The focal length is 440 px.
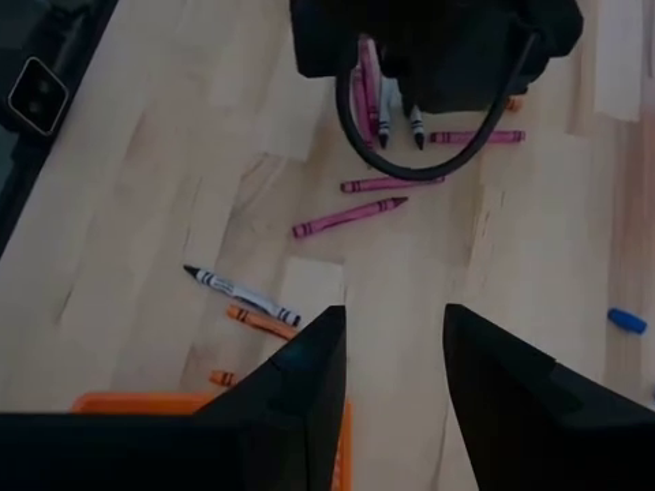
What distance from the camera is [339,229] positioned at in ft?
1.111

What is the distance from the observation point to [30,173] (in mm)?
343

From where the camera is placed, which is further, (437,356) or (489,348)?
(437,356)

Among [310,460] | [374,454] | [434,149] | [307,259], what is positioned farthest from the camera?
[434,149]

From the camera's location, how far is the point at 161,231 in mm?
334

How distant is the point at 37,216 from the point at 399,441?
0.306 meters

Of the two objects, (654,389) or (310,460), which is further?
(654,389)

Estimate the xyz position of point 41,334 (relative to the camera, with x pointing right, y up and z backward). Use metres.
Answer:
(-0.195, -0.061, -0.311)

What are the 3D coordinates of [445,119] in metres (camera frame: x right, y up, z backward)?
(0.099, 0.105, -0.368)

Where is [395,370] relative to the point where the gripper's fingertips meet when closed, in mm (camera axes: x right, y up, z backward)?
(32, -69, -201)

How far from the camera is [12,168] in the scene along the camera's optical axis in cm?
34.6

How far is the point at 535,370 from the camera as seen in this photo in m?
0.071

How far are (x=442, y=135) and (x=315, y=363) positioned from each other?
320mm

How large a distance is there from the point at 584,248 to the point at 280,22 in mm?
319

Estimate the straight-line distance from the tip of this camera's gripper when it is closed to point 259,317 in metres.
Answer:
0.219

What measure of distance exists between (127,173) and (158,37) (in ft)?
0.421

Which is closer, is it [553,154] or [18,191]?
[18,191]

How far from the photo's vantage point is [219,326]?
31.6cm

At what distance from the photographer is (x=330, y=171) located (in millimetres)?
352

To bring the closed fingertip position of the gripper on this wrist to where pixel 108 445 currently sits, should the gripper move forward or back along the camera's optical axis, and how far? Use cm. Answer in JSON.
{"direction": "back", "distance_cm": 7.3}

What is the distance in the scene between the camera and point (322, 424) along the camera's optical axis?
76 mm

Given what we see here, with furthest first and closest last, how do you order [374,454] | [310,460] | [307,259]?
[307,259] > [374,454] > [310,460]

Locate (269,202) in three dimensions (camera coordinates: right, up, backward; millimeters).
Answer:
(-44, 33, -343)

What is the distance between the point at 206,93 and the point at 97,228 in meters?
0.137

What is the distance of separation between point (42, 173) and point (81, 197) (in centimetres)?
3.6

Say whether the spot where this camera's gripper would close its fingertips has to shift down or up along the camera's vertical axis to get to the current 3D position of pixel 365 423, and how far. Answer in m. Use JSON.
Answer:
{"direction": "down", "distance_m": 0.102}

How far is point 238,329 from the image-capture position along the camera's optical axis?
31.5 cm
